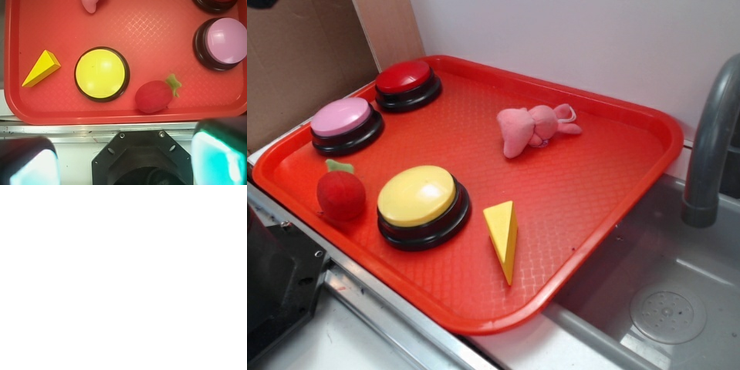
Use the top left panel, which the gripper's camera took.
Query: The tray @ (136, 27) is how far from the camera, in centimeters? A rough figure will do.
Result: 29cm.
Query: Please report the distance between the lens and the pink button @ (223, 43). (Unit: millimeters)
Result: 257mm.
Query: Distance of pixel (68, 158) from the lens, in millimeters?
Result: 292mm.
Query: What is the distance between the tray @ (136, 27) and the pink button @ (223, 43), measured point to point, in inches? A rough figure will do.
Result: 5in.
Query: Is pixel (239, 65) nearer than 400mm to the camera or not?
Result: Yes.
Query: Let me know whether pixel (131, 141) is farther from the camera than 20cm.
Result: Yes.
